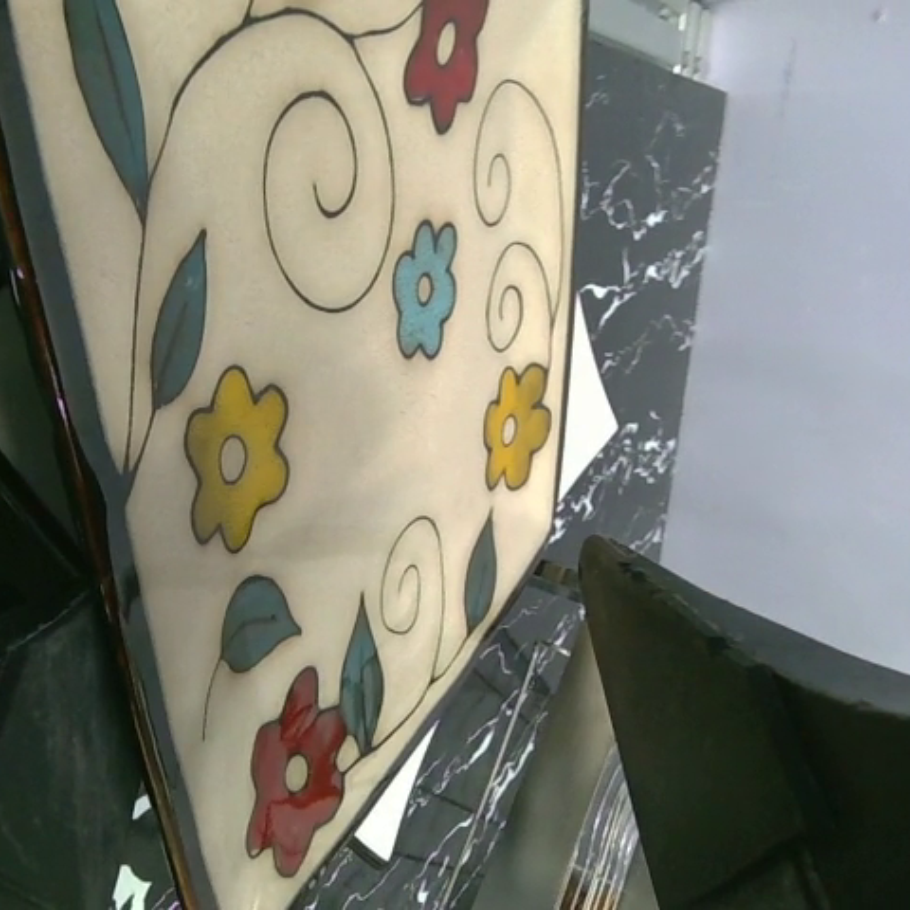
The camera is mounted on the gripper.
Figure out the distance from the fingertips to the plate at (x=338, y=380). My estimate: 38 mm.
